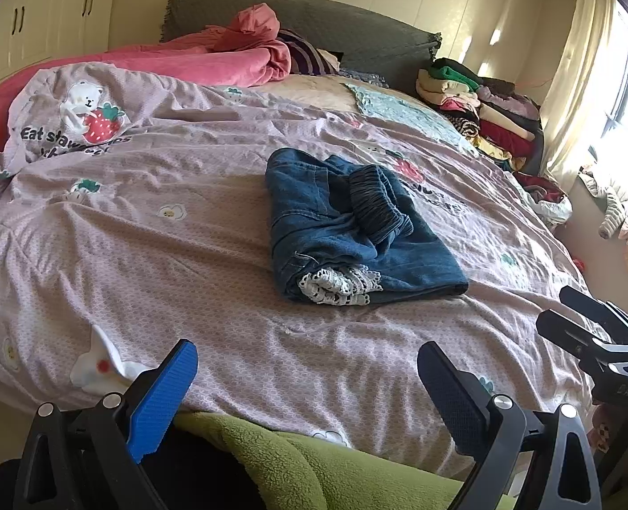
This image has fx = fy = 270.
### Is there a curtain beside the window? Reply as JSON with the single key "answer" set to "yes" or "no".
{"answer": "yes"}

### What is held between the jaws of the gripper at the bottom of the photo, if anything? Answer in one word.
Nothing

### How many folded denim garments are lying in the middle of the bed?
Just one

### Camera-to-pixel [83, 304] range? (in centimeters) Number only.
15.7

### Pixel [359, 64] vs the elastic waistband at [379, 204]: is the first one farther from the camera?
yes

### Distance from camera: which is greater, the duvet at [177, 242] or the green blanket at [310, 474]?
duvet

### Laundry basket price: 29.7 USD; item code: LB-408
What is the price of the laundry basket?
29.7 USD

